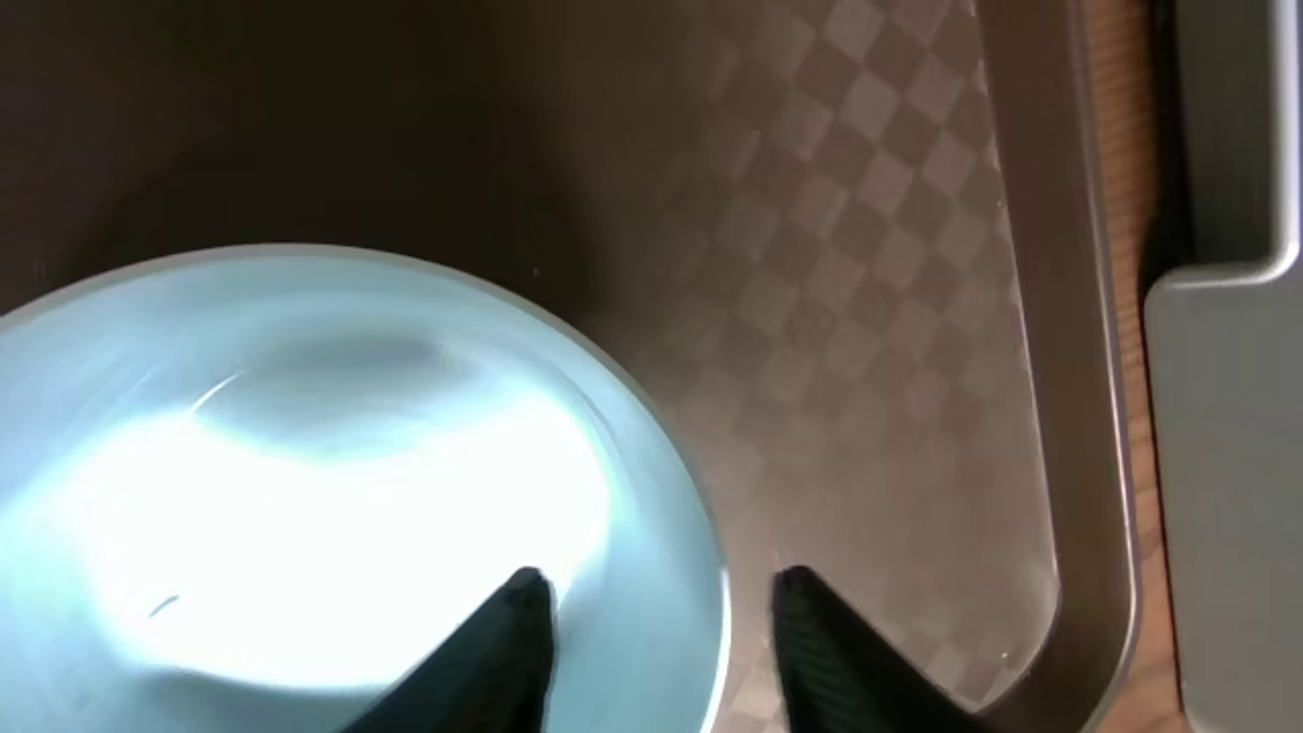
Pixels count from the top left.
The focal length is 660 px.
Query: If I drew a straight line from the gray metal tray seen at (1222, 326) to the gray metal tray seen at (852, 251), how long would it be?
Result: 3.7 in
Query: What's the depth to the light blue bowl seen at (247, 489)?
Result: 4.6 in
